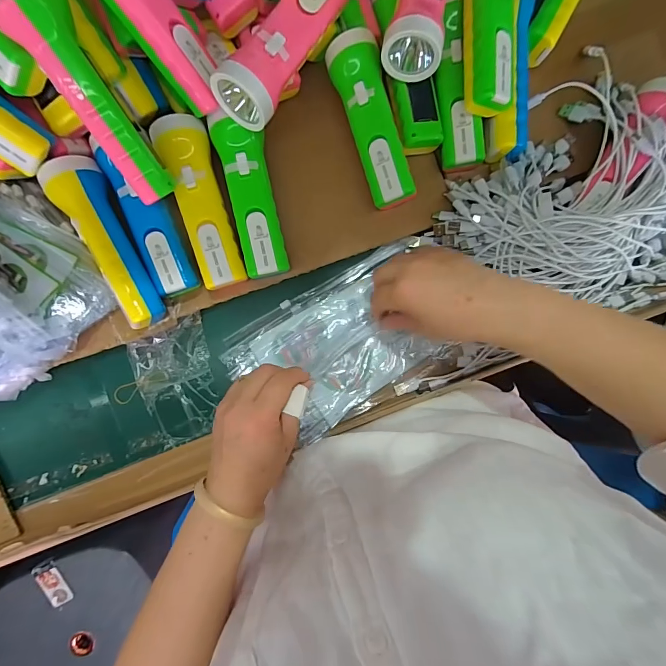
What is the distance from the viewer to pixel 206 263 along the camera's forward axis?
356 millimetres

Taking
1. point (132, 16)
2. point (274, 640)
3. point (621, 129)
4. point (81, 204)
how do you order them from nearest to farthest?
point (274, 640) < point (132, 16) < point (81, 204) < point (621, 129)

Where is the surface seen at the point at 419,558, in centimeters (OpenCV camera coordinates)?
(5.2, 13.5, 21.8)

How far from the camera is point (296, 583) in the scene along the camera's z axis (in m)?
0.254

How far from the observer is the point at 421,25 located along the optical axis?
0.312 metres

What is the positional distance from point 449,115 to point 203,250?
282 millimetres

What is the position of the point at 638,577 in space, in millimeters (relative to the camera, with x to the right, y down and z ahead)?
(147, 118, 175)

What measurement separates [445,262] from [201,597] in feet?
1.116

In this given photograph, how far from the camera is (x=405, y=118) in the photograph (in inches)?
14.31

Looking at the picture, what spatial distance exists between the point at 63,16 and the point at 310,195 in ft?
0.737

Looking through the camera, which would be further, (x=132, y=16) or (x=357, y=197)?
(x=357, y=197)

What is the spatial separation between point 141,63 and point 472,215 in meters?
0.345

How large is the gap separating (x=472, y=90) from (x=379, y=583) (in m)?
0.409

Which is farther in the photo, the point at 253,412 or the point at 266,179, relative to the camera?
the point at 266,179

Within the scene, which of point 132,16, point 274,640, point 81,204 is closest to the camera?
point 274,640

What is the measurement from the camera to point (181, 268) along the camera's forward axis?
1.190 feet

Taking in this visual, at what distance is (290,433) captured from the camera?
0.325m

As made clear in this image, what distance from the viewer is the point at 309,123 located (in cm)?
38.8

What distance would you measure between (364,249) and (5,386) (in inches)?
15.35

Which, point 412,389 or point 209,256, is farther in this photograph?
point 412,389

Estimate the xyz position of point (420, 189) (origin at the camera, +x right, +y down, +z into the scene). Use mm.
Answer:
(93, -154, 388)

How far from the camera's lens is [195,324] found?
39.9 centimetres

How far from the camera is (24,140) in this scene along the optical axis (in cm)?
30.0
